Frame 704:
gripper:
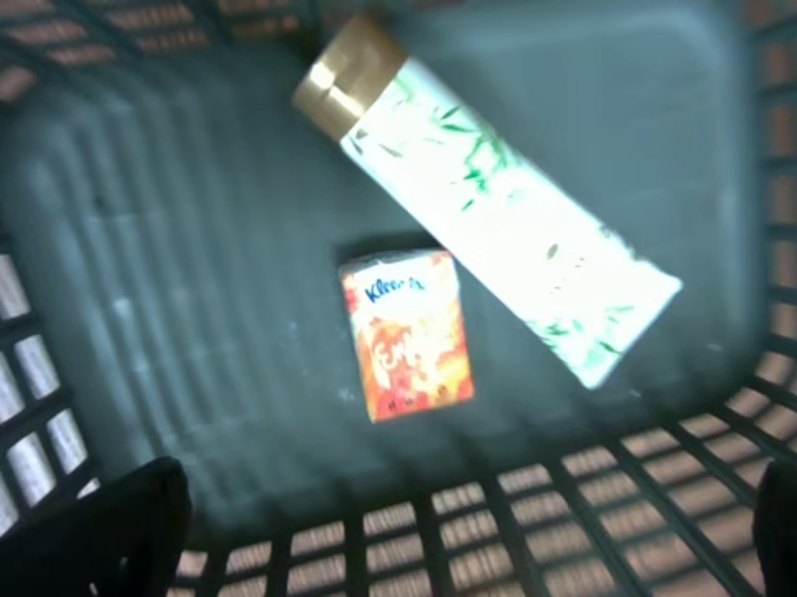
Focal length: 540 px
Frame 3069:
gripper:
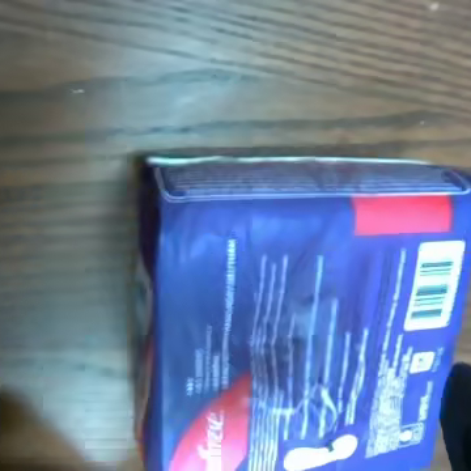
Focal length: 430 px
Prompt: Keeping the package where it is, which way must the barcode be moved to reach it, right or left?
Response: left

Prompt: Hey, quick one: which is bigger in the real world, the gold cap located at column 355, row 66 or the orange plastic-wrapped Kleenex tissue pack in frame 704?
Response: the orange plastic-wrapped Kleenex tissue pack

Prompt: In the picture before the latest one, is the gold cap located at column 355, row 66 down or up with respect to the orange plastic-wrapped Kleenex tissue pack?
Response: up

